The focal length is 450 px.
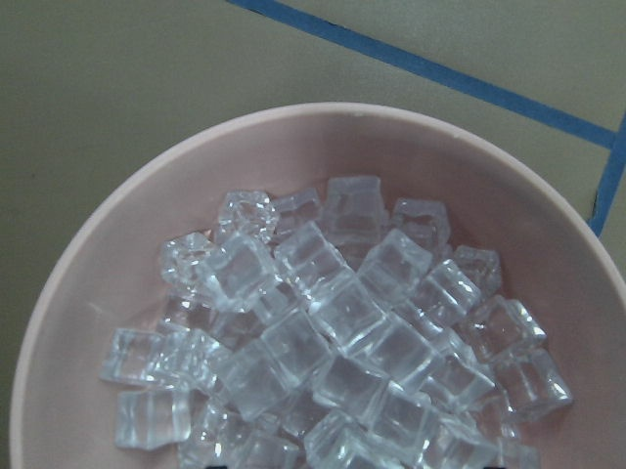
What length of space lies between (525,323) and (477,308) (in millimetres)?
21

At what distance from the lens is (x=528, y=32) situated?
0.249m

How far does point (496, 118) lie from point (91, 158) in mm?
220

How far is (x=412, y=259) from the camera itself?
185 millimetres

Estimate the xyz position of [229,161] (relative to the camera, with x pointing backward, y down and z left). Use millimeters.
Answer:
(-164, -26, 31)

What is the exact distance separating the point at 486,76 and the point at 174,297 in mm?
198

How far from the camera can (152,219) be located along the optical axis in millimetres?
166

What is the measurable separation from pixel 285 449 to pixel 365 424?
0.114ft

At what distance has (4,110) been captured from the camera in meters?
0.245

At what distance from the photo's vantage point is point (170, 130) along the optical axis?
0.244m

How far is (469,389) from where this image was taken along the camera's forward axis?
18.3cm

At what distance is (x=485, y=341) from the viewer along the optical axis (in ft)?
0.607

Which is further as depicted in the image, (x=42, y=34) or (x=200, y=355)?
(x=42, y=34)

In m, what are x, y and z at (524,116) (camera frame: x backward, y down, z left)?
(-0.246, -0.063, -0.114)

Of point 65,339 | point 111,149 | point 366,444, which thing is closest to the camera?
point 65,339

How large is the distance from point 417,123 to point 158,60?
0.542ft

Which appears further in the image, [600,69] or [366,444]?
[600,69]

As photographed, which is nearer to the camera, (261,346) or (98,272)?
(98,272)

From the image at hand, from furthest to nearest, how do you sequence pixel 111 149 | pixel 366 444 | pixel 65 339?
pixel 111 149
pixel 366 444
pixel 65 339

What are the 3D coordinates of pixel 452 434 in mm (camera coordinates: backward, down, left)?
(-173, 77, -53)

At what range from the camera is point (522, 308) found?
0.188 m

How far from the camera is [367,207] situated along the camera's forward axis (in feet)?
0.628

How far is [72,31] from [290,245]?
0.591 feet
